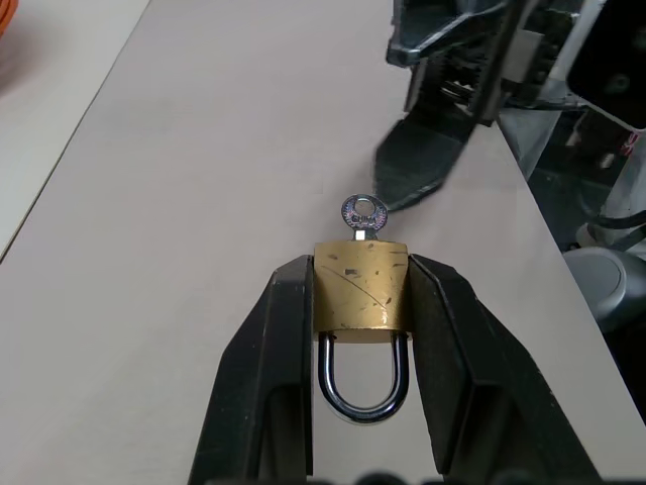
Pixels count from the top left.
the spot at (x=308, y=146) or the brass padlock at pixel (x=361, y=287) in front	the brass padlock at pixel (x=361, y=287)
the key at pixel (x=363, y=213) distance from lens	11.0 cm
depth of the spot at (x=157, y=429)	19.3 cm
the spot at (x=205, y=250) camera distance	26.1 cm
